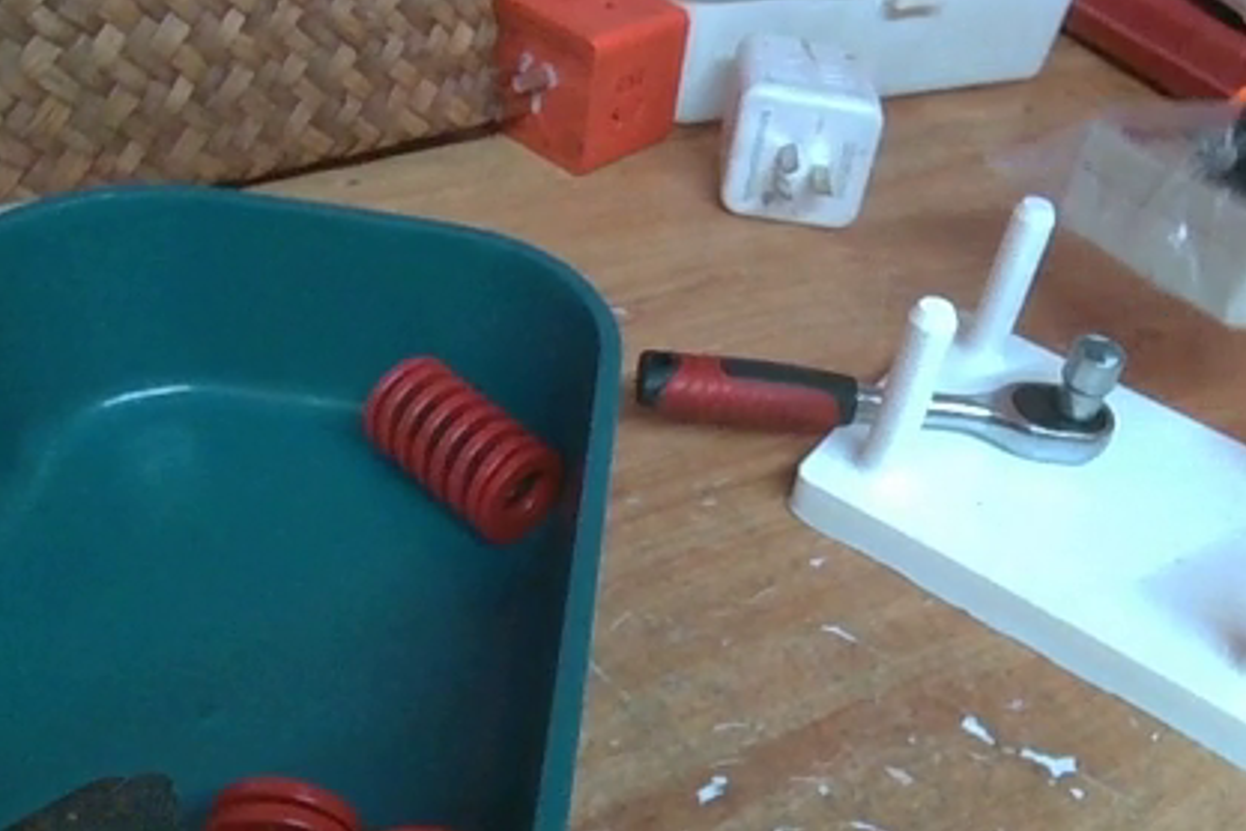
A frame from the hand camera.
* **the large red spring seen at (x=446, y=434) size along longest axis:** 58 millimetres
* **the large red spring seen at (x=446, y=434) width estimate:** 29 millimetres
